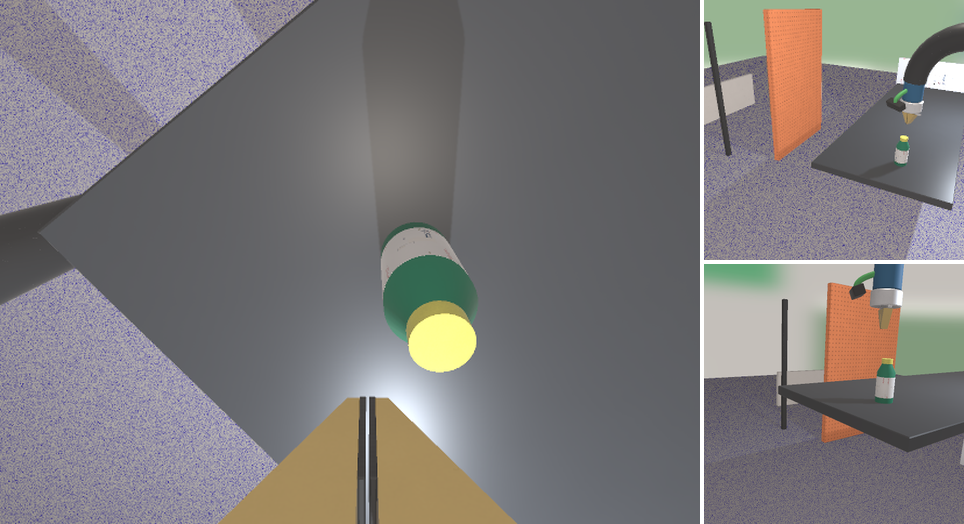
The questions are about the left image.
Input: Camera distance of the bottle? Round it.
Output: approx. 18 centimetres
Input: Camera view: the bottle left or right of the gripper?
Output: right
